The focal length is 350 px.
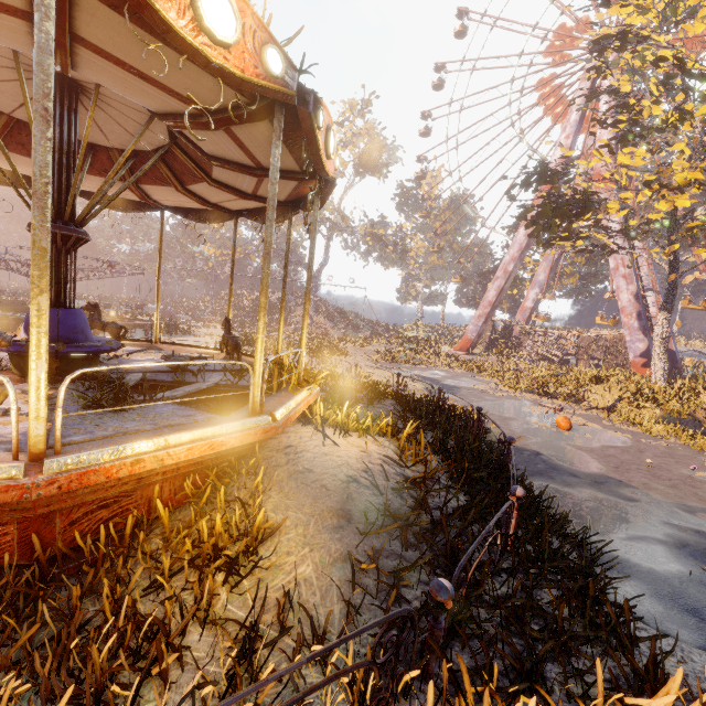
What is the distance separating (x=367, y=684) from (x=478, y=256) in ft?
253

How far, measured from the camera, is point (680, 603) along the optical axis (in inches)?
173

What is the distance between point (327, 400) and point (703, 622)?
7093 millimetres

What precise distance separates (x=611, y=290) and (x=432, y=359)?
52.8 feet

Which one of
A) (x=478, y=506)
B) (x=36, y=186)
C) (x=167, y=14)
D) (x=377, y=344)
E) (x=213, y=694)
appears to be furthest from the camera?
(x=377, y=344)

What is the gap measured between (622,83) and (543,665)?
25.7m

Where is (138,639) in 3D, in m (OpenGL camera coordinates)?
(-1.35, -1.80, -2.22)

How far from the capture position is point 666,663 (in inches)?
121

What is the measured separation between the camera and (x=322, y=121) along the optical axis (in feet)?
13.7

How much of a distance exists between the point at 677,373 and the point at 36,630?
129 ft

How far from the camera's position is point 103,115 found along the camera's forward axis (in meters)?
5.63

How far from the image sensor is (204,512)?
11.5ft

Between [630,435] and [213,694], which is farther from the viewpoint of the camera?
[630,435]

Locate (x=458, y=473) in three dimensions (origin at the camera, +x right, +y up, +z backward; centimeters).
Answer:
(152, -174, -510)

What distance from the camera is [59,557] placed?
284cm

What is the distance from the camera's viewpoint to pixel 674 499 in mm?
7488

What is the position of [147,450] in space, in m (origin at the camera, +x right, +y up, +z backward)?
(-1.69, -0.80, -2.90)

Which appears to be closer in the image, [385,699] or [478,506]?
[385,699]

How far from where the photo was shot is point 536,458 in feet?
29.7

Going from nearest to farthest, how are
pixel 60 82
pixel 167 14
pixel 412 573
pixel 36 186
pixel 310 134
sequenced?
1. pixel 36 186
2. pixel 167 14
3. pixel 412 573
4. pixel 310 134
5. pixel 60 82

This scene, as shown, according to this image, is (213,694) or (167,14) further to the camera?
(167,14)

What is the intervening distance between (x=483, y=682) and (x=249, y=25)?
5.24 m

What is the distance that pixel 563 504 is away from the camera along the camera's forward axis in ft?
21.9
